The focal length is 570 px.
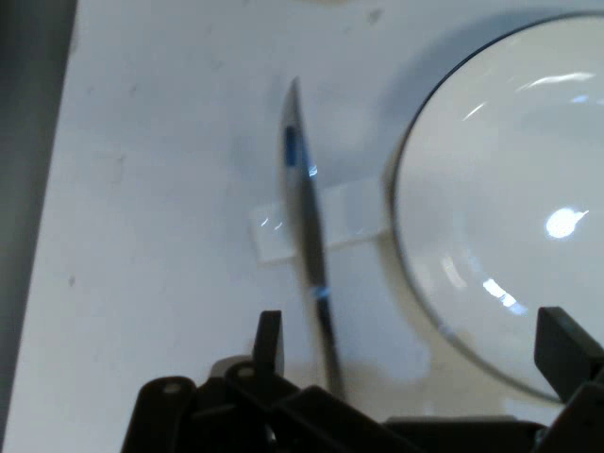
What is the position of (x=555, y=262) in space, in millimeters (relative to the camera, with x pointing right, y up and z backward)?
(126, -19, -287)

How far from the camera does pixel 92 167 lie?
0.34m

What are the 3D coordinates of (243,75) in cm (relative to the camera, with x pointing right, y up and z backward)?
(-3.4, 8.7, -33.2)

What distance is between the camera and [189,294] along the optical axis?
31.9 cm

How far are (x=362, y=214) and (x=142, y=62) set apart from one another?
0.16m

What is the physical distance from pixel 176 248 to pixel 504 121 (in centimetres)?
18.9

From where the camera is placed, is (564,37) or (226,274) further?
(226,274)

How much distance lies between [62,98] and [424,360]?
0.854ft

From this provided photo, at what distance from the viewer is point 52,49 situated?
356 millimetres

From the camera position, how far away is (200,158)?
329 millimetres

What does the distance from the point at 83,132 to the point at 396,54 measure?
18.9 centimetres

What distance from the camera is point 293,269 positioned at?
311 millimetres

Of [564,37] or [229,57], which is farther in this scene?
[229,57]

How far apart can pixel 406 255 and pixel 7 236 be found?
9.31 inches

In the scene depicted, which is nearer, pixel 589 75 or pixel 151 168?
pixel 589 75

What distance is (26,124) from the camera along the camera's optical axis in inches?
13.86

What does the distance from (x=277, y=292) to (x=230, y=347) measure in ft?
0.13

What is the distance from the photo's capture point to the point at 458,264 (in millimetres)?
289

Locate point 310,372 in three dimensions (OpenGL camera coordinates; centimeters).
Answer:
(0.4, -7.7, -30.2)

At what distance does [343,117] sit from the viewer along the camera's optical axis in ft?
1.04

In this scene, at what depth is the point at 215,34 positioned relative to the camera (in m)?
0.34
